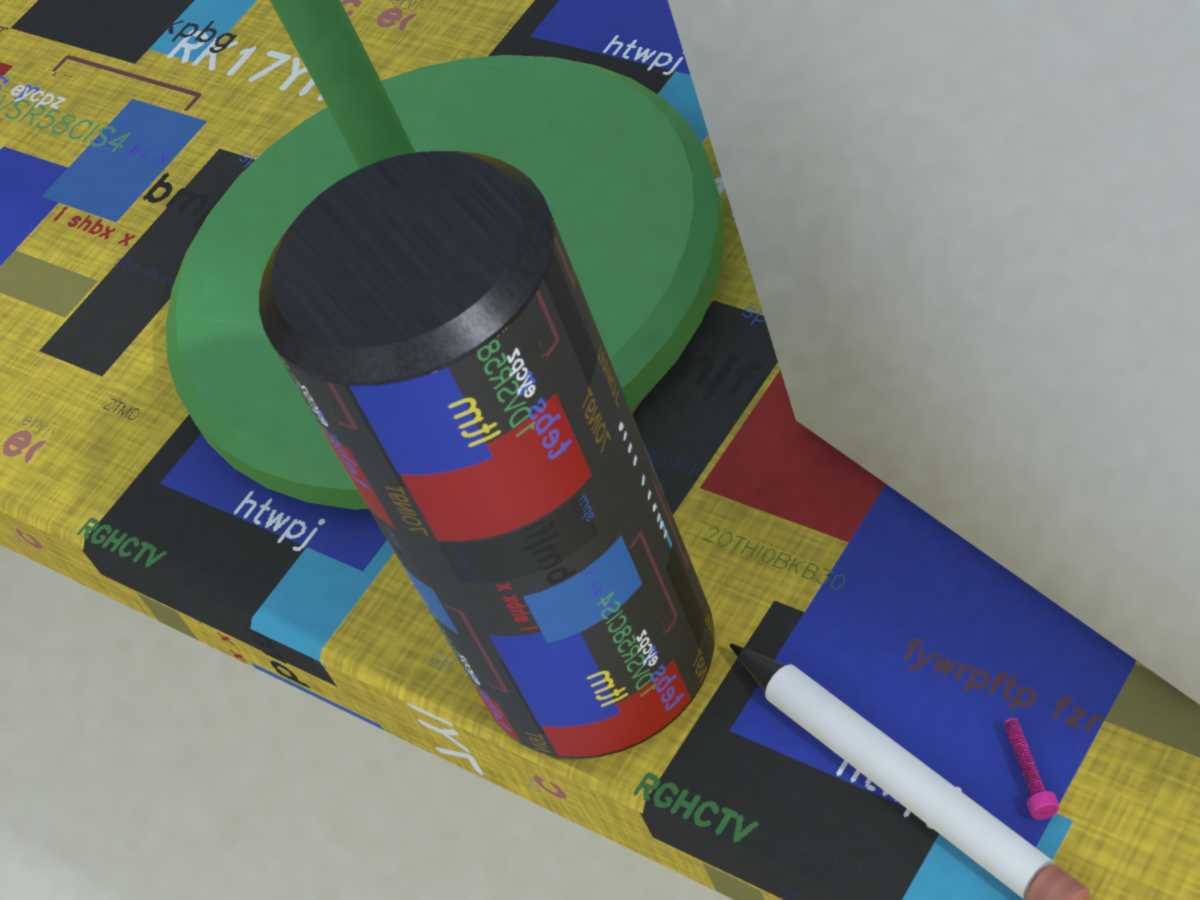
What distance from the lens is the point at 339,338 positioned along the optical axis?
337 millimetres

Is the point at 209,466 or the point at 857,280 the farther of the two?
the point at 209,466

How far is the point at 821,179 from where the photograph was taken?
1.235 ft

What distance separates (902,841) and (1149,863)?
0.155 ft

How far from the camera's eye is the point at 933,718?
418 millimetres

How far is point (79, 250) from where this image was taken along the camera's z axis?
0.58m

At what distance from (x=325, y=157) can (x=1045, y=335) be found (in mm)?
257

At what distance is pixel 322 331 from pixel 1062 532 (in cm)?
15.2

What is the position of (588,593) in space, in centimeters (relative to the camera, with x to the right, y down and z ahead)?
(-0.2, 2.7, 38.8)

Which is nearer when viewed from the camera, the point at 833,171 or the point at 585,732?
the point at 833,171

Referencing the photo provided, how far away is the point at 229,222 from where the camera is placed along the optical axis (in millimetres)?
544

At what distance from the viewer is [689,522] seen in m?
0.47

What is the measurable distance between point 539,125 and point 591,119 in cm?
1.4

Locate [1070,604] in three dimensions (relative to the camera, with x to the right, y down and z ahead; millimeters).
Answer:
(96, 32, 418)

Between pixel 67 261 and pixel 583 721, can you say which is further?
pixel 67 261

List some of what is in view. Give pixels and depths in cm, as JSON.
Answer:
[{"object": "bolt", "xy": [1040, 797], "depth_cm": 39.5}]

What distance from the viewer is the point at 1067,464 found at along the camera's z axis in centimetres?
37.6

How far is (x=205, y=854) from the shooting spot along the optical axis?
4.472ft
